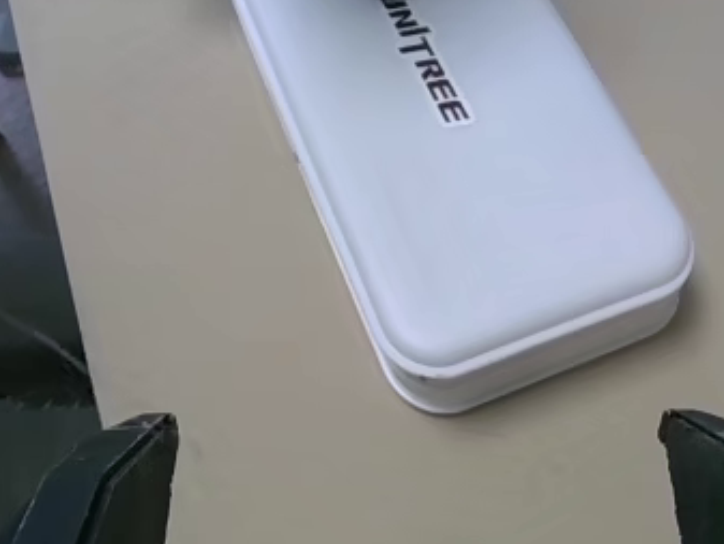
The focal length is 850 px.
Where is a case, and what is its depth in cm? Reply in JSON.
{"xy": [475, 160], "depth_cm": 23.0}
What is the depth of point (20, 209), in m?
1.195
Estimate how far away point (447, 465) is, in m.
0.229
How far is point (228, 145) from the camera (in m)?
0.280
